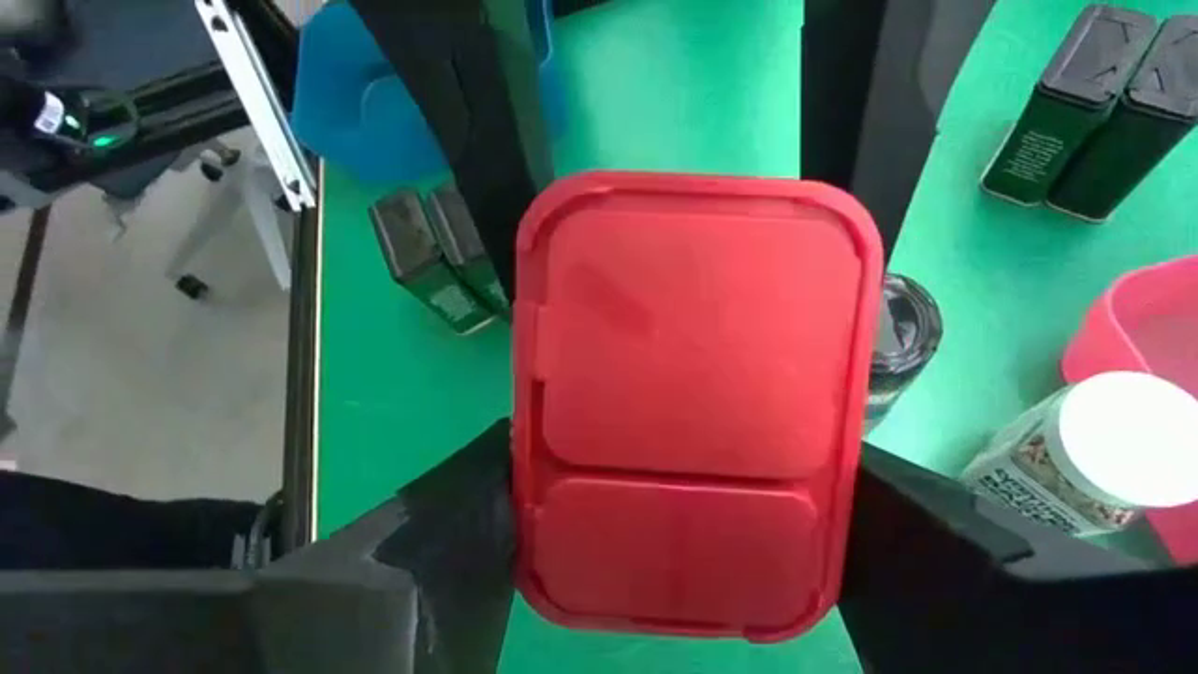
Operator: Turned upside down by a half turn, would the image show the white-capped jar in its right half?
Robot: no
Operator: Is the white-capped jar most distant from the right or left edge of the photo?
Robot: left
